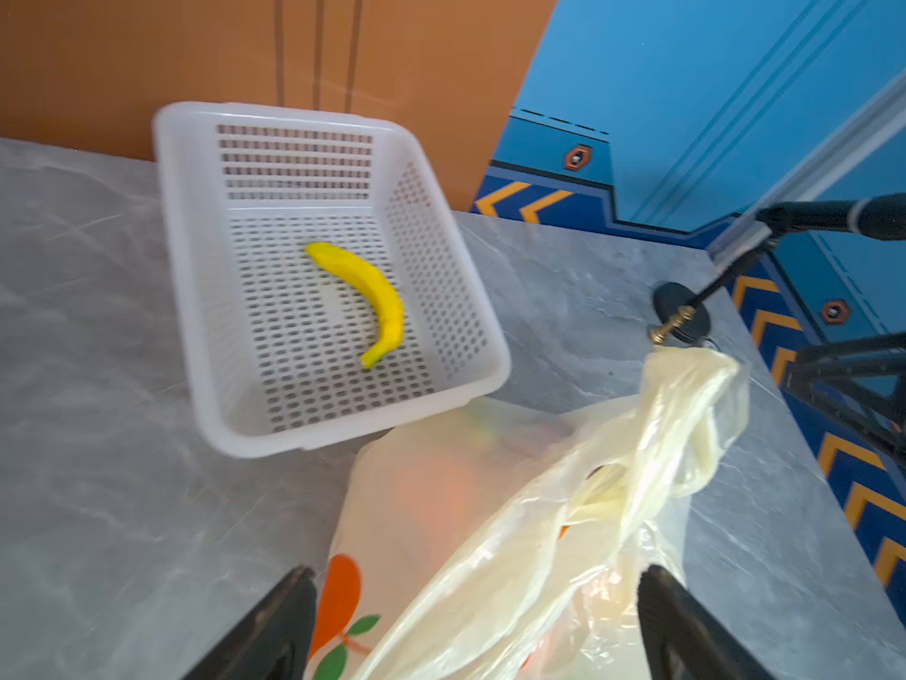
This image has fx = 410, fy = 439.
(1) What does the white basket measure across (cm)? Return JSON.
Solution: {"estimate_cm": 26.2}
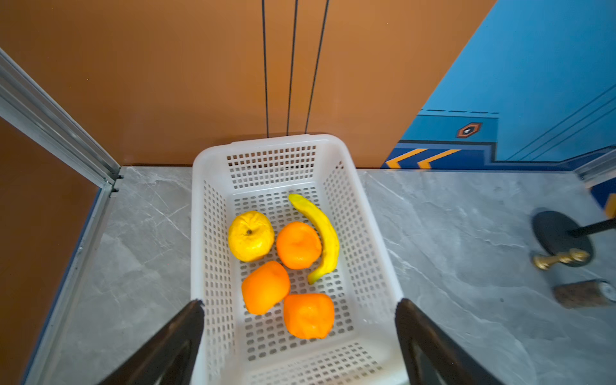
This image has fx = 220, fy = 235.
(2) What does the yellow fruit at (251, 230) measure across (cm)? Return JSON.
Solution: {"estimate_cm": 7.0}
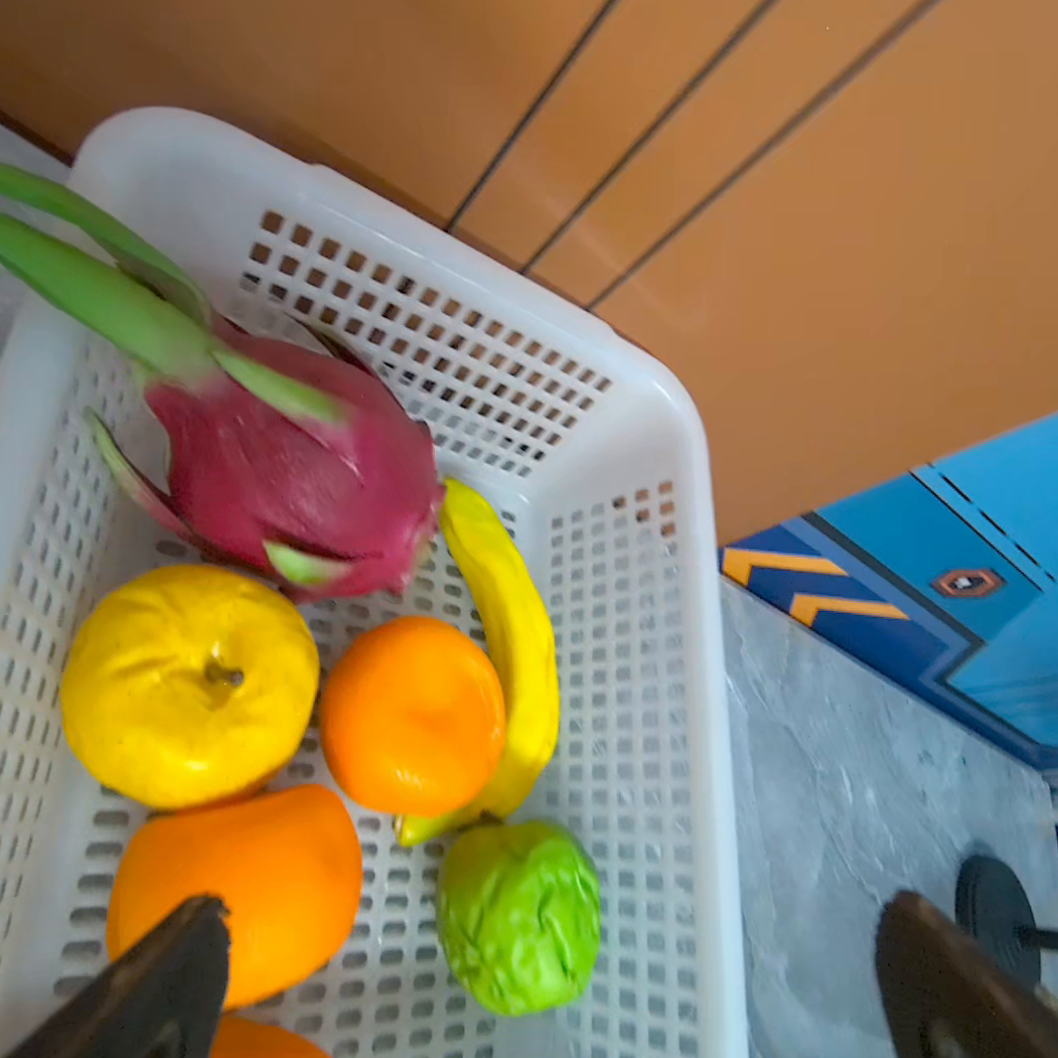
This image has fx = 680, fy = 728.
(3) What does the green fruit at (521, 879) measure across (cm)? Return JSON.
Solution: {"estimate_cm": 6.3}
